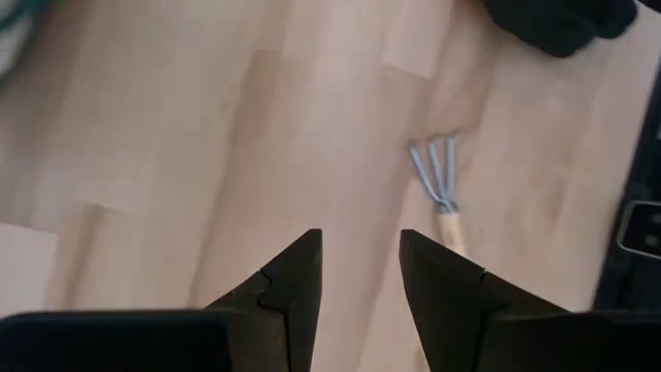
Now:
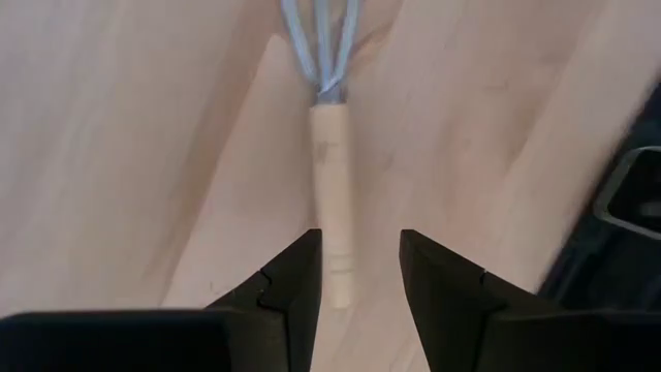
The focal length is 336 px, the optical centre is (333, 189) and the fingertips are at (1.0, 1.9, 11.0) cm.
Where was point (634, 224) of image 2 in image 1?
[643, 251]
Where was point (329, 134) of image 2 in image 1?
[450, 227]
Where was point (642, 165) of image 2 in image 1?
[639, 213]
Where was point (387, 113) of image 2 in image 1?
[478, 208]
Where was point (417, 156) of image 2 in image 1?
[498, 229]
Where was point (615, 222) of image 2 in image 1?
[631, 250]
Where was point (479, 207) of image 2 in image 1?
[539, 254]
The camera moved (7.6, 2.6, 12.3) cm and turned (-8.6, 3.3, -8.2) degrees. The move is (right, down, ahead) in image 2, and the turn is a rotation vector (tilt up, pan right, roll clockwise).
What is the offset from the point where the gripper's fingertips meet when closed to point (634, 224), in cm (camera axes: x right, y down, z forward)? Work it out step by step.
In image 1: (643, 251)
Lens distortion: small
Without the rotation = (643, 251) rotated by (8.6, -3.3, 8.2) degrees = (595, 237)
Disparity in x = 595 - 634 = -39 px
Pixels from centre = 595 - 333 = 262 px
Depth = (focal length * move right - pixels from centre * move ahead) / disparity = (336 * 7.6 - 262 * 12.3) / (-39) = (2553.6 - 3222.6) / (-39) = -669 / (-39) = 17.2 cm
Right of the camera: about 15.6 cm
Down from the camera: about 1.8 cm
From the fingertips = (right, down, depth) - fingertips = (15.6, 1.8, 17.2) - (1.0, 1.9, 11.0) = (14.6, -0.1, 6.2) cm
If I closed now, would that point be between the fingertips? no
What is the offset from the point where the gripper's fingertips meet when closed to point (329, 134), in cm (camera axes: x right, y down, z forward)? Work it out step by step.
In image 1: (450, 227)
Lens distortion: small
Without the rotation = (450, 227) rotated by (8.6, -3.3, 8.2) degrees = (425, 191)
Disparity in x = 425 - 329 = 96 px
Pixels from centre = 425 - 333 = 92 px
Depth = (focal length * move right - pixels from centre * move ahead) / disparity = (336 * 7.6 - 92 * 12.3) / 96 = (2553.6 - 1131.6) / 96 = 1422 / 96 = 14.8 cm
Right of the camera = (x - centre x) * depth / focal length = (329 - 333) * 14.8 / 336 = -0.2 cm
Down from the camera = (y - centre y) * depth / focal length = (134 - 189) * 14.8 / 336 = -2.4 cm
From the fingertips = (right, down, depth) - fingertips = (-0.2, -2.4, 14.8) - (1.0, 1.9, 11.0) = (-1.2, -4.3, 3.8) cm
If I closed now, would that point be between the fingertips? no
